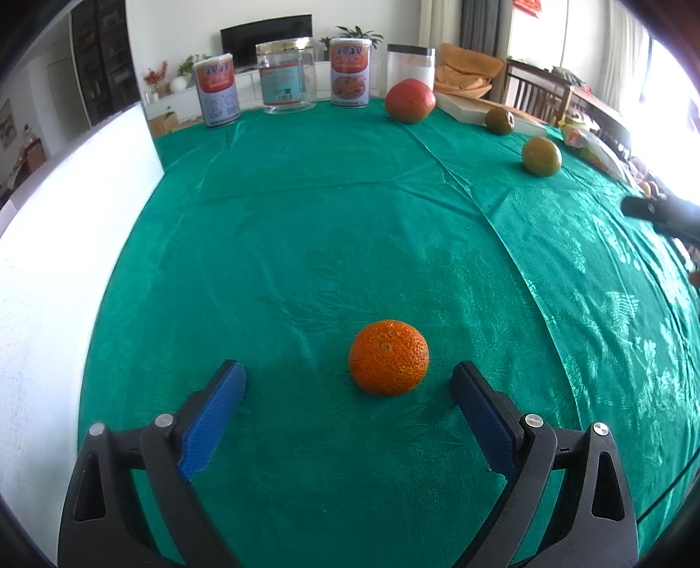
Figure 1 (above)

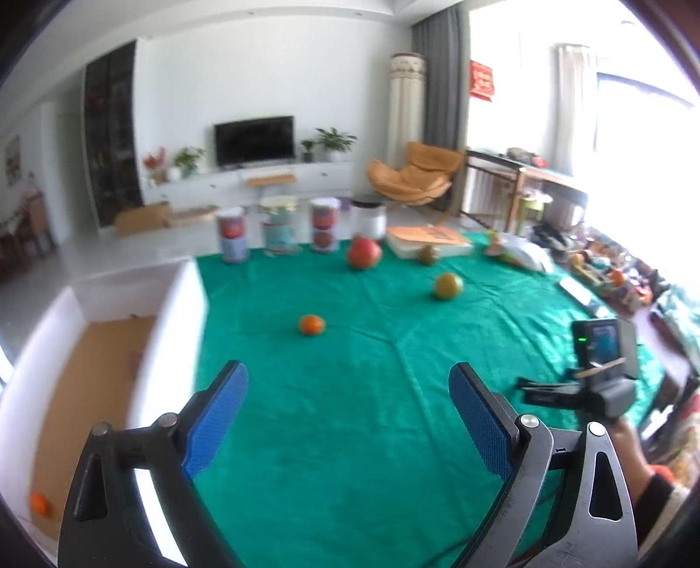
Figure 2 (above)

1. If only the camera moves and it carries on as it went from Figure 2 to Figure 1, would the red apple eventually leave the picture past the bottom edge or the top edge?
The top edge.
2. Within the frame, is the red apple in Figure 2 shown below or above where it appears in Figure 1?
Below.
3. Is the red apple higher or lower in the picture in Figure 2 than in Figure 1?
Lower.
